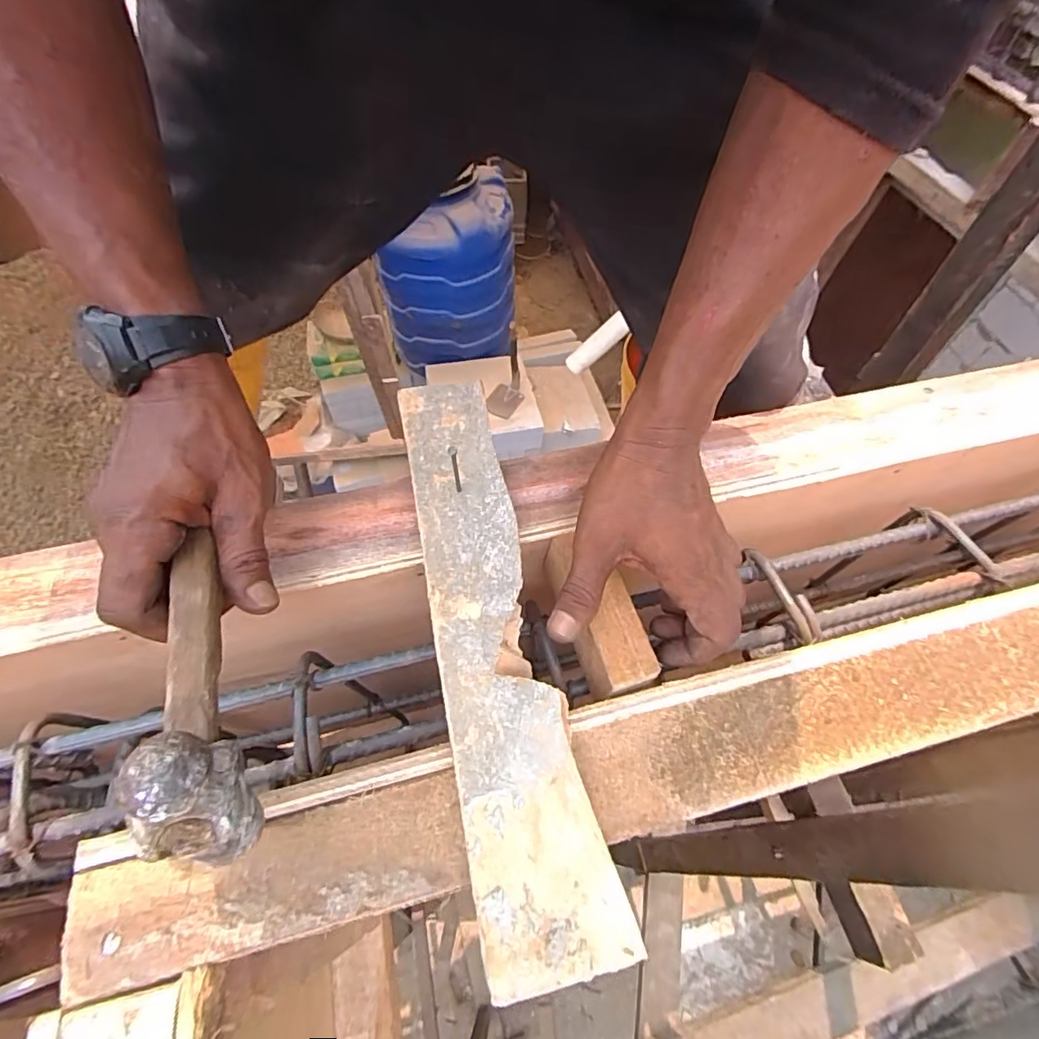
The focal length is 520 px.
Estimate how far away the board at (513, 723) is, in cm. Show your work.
Endpoints: (421, 386), (568, 986)
Physical size ≈ 35.5 cm
Apparent size = √((568 − 421)² + (986 − 386)²) = 618 px
Distance = focal length × physical size / apparent size = 520 × 35.5 / 618 = 29.9 cm
